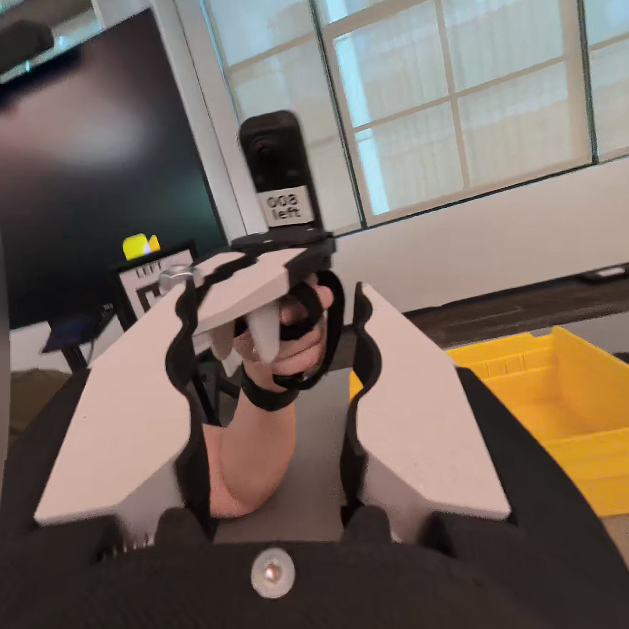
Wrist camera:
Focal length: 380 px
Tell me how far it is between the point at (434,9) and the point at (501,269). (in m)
Somewhere around 1.80 m.
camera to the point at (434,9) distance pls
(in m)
Roughly 2.51 m.
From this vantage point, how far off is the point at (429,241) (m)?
Somewhere near 2.88 m.
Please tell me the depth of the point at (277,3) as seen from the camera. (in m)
I'd say 2.54 m.
